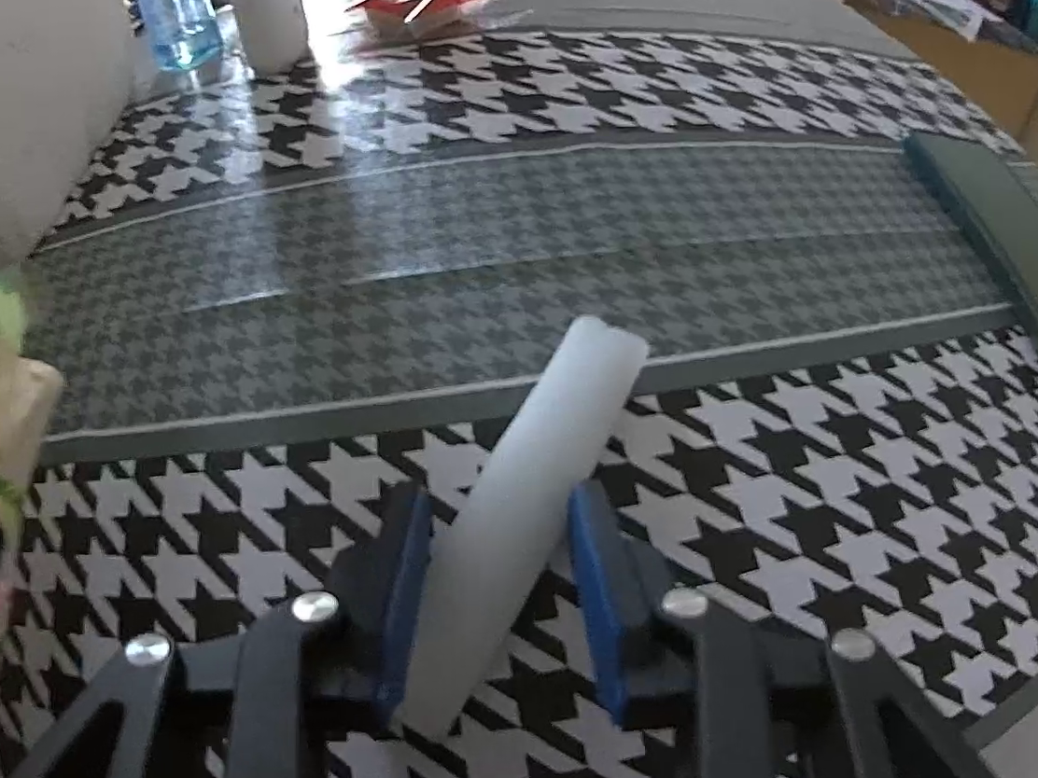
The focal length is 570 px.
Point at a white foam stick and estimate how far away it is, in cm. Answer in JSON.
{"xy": [487, 561], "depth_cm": 11.6}
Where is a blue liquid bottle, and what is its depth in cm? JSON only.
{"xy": [181, 25], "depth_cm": 28.7}
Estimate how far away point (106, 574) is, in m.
0.119
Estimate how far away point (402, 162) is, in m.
0.216
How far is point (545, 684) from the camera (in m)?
0.107
